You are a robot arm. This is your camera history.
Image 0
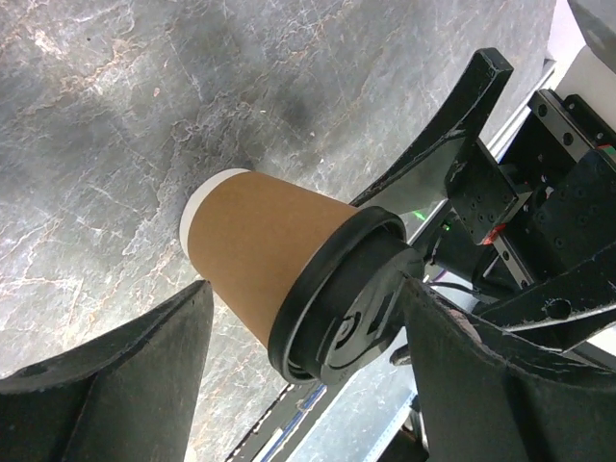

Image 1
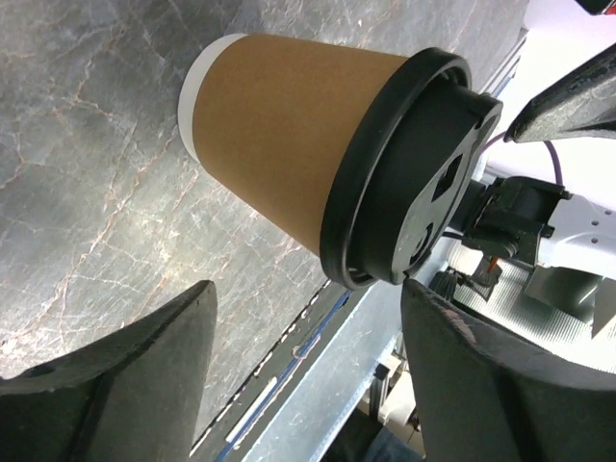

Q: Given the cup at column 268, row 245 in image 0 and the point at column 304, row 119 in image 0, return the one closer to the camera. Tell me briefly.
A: It's the cup at column 268, row 245 in image 0.
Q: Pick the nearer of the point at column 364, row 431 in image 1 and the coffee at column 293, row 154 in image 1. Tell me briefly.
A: The coffee at column 293, row 154 in image 1, by the look of it.
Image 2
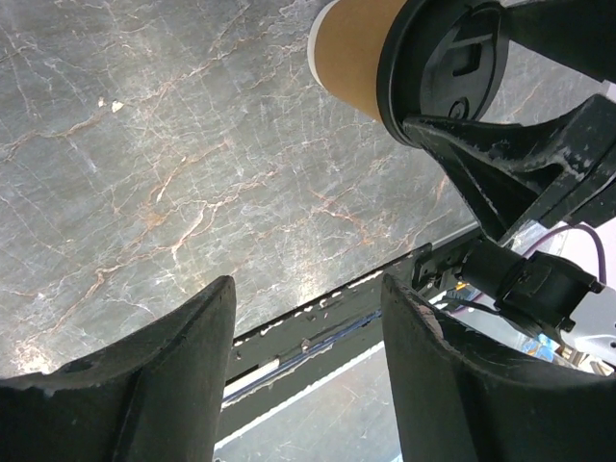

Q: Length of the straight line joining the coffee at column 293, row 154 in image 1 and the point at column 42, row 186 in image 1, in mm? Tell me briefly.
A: Around 84 mm.
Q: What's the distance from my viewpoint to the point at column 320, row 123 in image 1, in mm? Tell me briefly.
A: It's roughly 124 mm from the lens.
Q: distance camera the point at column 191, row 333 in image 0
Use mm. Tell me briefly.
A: 118 mm from the camera.
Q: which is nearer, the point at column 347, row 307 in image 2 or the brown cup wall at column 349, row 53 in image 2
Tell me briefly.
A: The brown cup wall at column 349, row 53 in image 2 sits closer.
